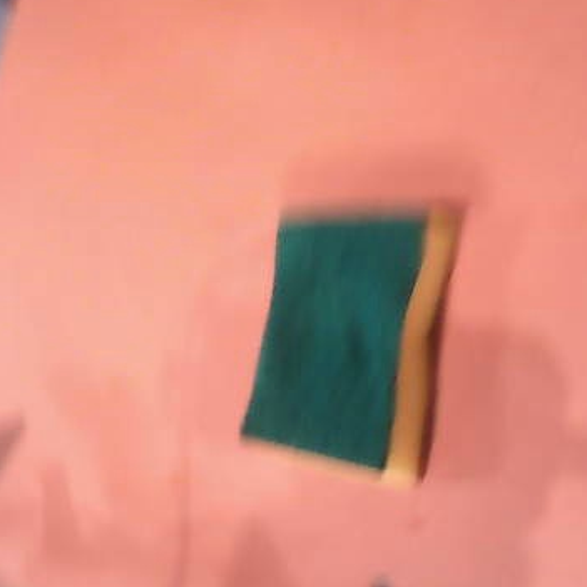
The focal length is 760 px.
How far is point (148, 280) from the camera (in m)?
0.432
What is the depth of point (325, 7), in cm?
39.5
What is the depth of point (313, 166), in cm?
37.2
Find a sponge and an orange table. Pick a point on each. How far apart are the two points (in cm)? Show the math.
Sponge: pixel (345, 345), depth ≈ 30.0 cm
Orange table: pixel (173, 146), depth ≈ 44.8 cm
Difference in the image plane ≈ 13.2 cm
Depth difference = 44.8 - 30.0 = 14.8 cm
Total distance = √(difference in the image plane² + depth difference²) = √(13.2² + 14.8²) = 19.8 cm
